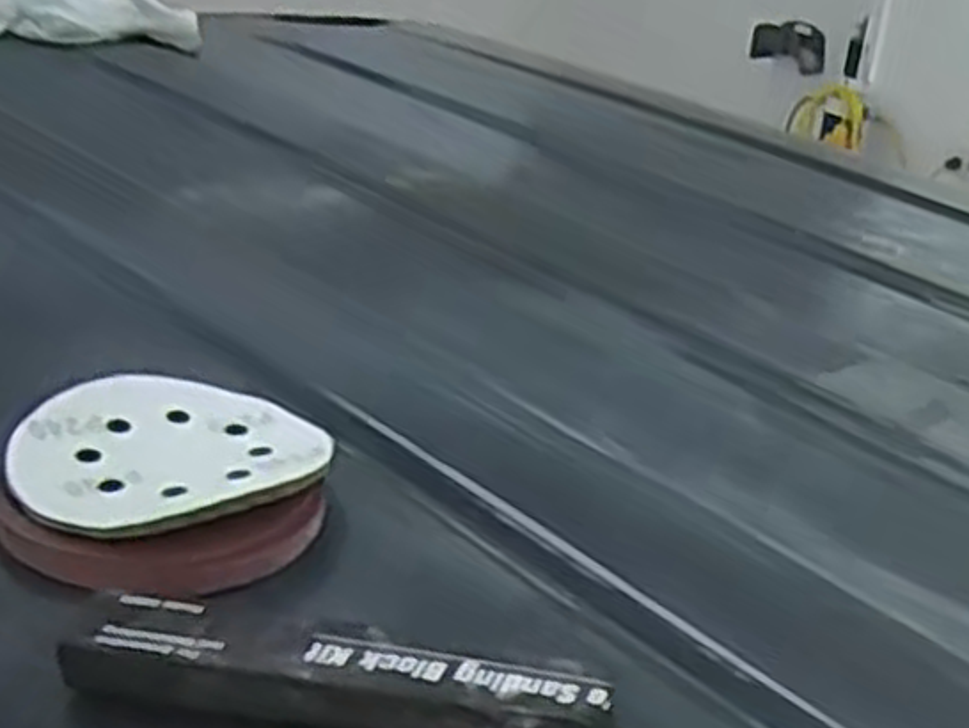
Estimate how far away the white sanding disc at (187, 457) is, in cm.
49.4
